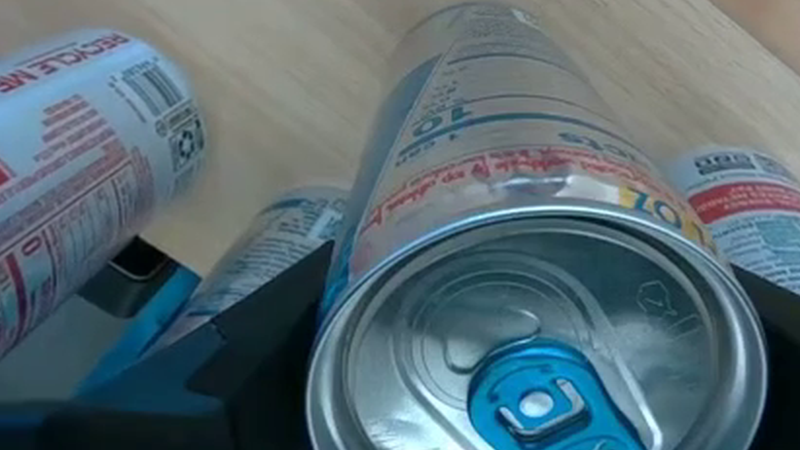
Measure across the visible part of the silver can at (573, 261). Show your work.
Real size ≈ 4.3 cm
Opposite edges: (335, 261), (719, 261)
Apparent size = 719 − 335 = 384 px
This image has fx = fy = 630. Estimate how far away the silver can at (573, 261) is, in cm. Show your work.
Depth = focal length × real size ÷ apparent size = 630 × 4.3 ÷ 384 = 7.1 cm
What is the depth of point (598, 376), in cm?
7.1
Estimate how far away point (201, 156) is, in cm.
22.1
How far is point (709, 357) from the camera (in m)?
0.072
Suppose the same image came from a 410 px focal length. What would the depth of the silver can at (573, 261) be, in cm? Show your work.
Depth = focal length × real size ÷ apparent size = 410 × 4.3 ÷ 384 = 4.6 cm
